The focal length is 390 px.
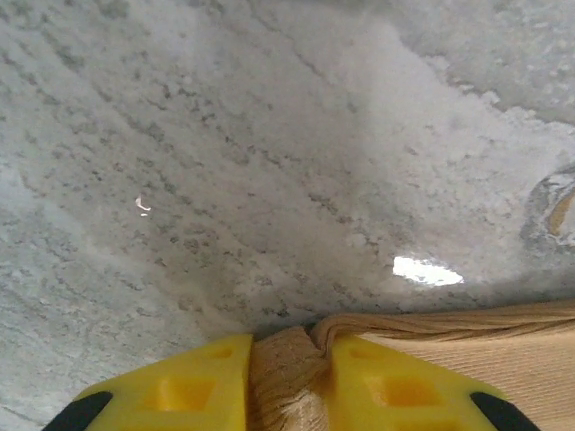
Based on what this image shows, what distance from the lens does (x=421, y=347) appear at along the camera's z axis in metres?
0.088

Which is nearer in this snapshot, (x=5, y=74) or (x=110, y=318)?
(x=5, y=74)

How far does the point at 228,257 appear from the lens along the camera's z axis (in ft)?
0.259

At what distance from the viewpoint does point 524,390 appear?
99mm

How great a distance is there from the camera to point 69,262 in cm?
7.8

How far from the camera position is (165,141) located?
66 millimetres

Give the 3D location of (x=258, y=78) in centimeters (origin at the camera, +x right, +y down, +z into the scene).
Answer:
(-0.5, -2.2, 6.2)

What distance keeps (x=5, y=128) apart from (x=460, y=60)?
75 millimetres

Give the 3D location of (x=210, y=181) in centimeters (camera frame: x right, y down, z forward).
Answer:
(-1.4, -0.6, 7.0)

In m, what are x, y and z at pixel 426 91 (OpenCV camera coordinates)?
(0.023, -0.020, 0.064)

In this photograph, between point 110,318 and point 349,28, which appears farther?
point 110,318

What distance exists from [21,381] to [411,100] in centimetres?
10.8

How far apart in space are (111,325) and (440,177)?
0.076 metres

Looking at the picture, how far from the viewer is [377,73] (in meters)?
0.062

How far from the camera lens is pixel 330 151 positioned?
0.069 metres

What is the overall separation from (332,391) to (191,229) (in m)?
0.038

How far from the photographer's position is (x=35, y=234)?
0.074 metres

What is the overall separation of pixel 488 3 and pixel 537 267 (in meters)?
0.056

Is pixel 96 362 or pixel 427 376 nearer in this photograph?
pixel 427 376

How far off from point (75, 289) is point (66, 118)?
3.7 cm

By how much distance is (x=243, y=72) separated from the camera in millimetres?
61
